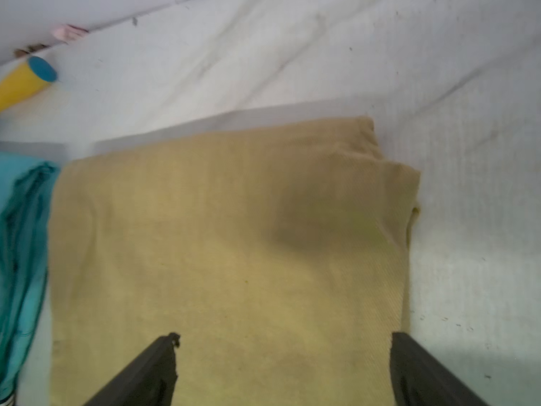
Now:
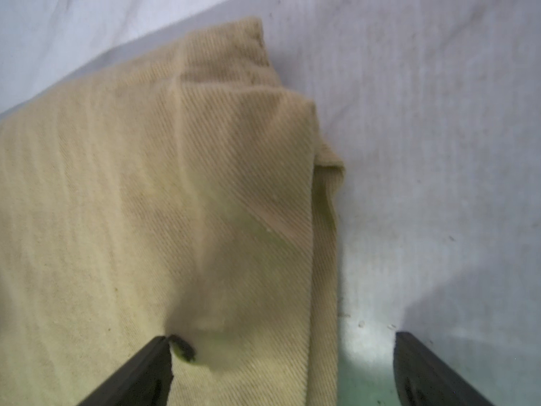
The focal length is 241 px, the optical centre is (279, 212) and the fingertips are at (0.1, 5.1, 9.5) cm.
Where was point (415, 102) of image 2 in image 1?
[459, 176]
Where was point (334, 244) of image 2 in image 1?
[408, 258]
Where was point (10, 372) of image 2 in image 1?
[91, 364]
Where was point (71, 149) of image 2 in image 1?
[217, 177]
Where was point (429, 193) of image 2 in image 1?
[468, 230]
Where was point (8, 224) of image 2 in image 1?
[124, 229]
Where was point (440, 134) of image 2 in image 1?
[474, 195]
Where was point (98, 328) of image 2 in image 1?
[210, 317]
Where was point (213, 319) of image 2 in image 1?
[338, 303]
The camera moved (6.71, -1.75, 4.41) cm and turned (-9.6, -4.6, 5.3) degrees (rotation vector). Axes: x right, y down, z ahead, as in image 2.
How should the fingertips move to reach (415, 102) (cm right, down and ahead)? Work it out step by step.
Same point in image 1: (459, 176)
Lens distortion: small
With the camera's turn undone = (459, 176) rotated by (9.6, 4.6, -5.3) degrees = (494, 109)
Disparity in x = 494 - 415 = 79 px
Pixels from centre = 494 - 279 = 215 px
Depth = (focal length × move right - pixels from centre × move ahead) / disparity = (241 × 6.71 - 215 × 4.41) / 79 = (1617.11 - 948.15) / 79 = 668.96 / 79 = 8.5 cm
Right of the camera ≈ 4.8 cm
Down from the camera ≈ -3.6 cm
From the fingertips = (right, down, depth) - fingertips = (4.8, -3.6, 8.5) - (0.1, 5.1, 9.5) = (4.7, -8.7, -1.0) cm
Between the fingers? no
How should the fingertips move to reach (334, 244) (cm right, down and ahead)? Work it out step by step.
Same point in image 1: (408, 258)
Lens distortion: small
With the camera's turn undone = (408, 258) rotated by (9.6, 4.6, -5.3) degrees = (434, 205)
Disparity in x = 434 - 334 = 100 px
Pixels from centre = 434 - 279 = 155 px
Depth = (focal length × move right - pixels from centre × move ahead) / disparity = (241 × 6.71 - 155 × 4.41) / 100 = (1617.11 - 683.55) / 100 = 933.56 / 100 = 9.3 cm
Right of the camera = (x - centre x) × depth / focal length = (334 - 279) × 9.3 / 241 = 2.1 cm
Down from the camera = (y - centre y) × depth / focal length = (244 - 212) × 9.3 / 241 = 1.2 cm
From the fingertips = (right, down, depth) - fingertips = (2.1, 1.2, 9.3) - (0.1, 5.1, 9.5) = (2.0, -3.9, -0.2) cm
Between the fingers? no
